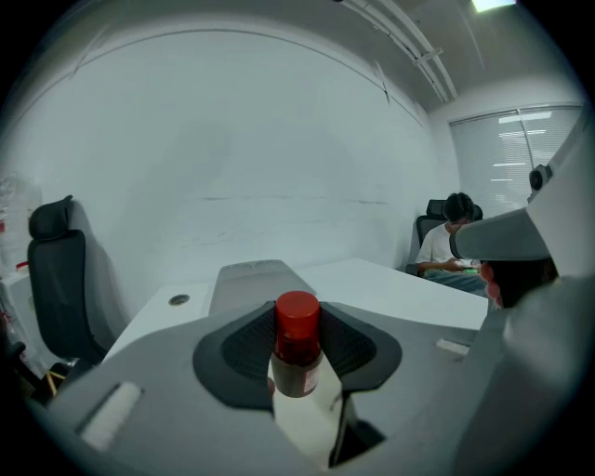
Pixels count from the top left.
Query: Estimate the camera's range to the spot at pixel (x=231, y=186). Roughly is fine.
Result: 47 cm
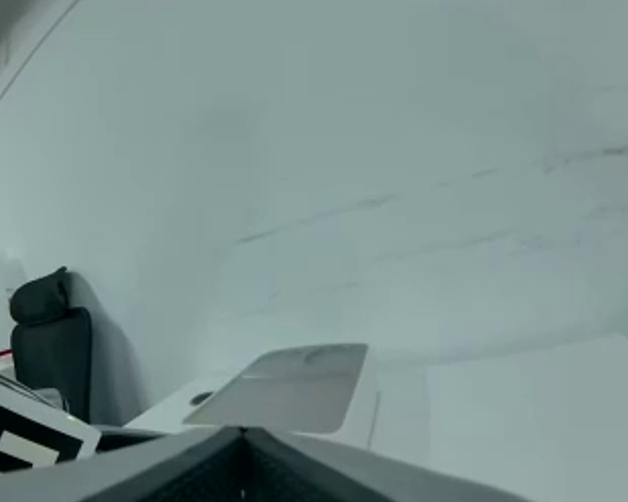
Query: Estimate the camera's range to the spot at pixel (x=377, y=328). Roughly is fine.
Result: 59 cm
